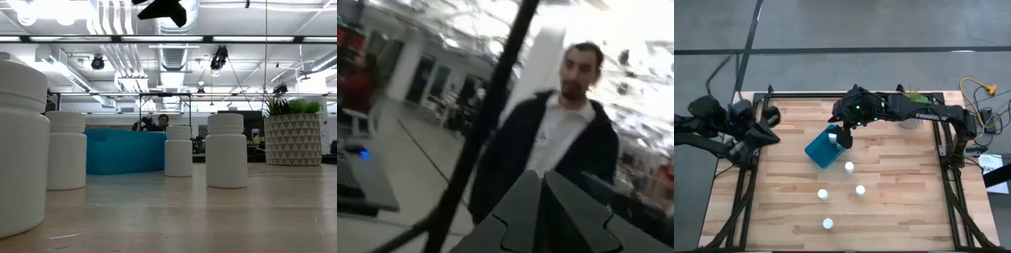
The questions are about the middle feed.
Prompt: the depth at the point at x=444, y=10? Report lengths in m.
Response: Looks like 4.525 m.

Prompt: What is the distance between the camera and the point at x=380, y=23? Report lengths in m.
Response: Estimated at 4.438 m.

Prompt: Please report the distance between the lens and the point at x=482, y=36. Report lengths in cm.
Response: About 462.6 cm from the camera.

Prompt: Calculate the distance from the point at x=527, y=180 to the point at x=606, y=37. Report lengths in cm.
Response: approx 448.0 cm

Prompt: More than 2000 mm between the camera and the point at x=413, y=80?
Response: Yes

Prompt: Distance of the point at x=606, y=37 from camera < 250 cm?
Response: No

